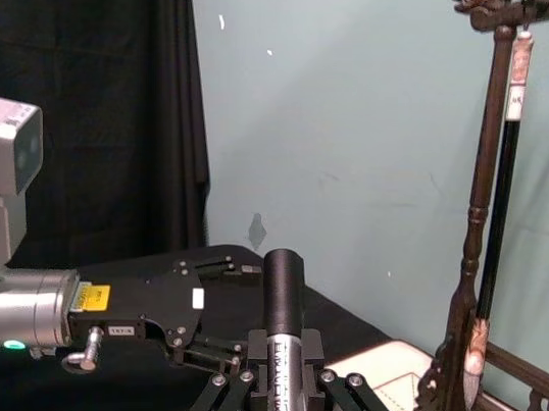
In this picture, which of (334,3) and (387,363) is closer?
(387,363)

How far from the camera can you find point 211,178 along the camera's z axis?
36.64 inches

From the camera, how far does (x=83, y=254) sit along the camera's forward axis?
0.883m

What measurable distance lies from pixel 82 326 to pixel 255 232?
0.524m

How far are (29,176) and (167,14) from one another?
74.3 centimetres

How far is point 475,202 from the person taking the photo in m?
0.304

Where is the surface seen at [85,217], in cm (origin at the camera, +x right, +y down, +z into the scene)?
(-41.7, 2.7, 87.2)

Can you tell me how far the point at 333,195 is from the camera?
58.8 cm

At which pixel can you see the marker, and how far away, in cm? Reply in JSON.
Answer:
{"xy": [285, 307], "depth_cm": 16.3}

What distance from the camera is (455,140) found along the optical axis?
0.435 metres

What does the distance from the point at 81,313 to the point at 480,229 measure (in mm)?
300

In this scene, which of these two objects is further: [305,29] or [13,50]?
[13,50]

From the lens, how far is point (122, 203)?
3.005 ft

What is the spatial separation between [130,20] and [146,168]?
319 mm

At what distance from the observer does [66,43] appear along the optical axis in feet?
2.605

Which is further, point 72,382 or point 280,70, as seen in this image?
point 280,70

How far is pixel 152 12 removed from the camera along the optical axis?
2.890 feet

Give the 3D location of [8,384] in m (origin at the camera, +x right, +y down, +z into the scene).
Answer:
(-0.260, 0.175, 0.379)
